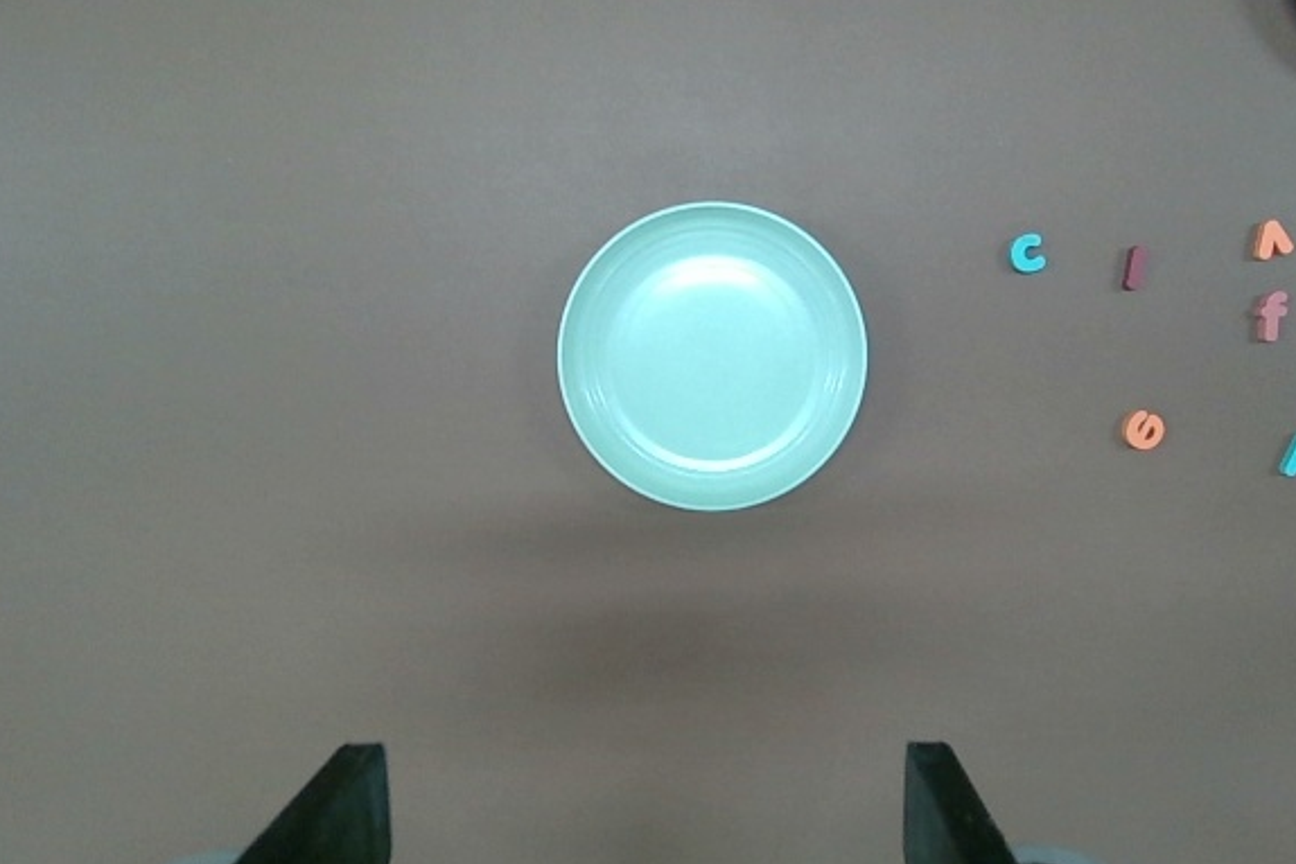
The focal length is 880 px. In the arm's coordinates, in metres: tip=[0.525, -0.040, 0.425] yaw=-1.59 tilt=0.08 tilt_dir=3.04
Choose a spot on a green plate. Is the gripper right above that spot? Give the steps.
Green plate: pixel (712, 355)
Going straight down, the gripper lands at: (693, 416)
Offset right in the picture ≈ 0.013 m
Offset up in the picture ≈ 0.040 m
Picture right, in the arm's axes = (cos(yaw), sin(yaw)) = (cos(-1.59), sin(-1.59)) = (-0.019, -1.000)
Picture up, in the arm's axes = (-sin(yaw), cos(yaw)) = (1.000, -0.019)
Move = offset right × picture right + offset up × picture up = 0.013 × (-0.019, -1.000) + 0.040 × (1.000, -0.019) = (0.040, -0.014) m
Goal = tip + move = (0.525, -0.040) + (0.040, -0.014) = (0.565, -0.054) m
Length of the move = √(0.040² + (-0.014)²) = 0.042 m
Lined up (within 0.02 m)? 0.042 ≥ 0.02, so no
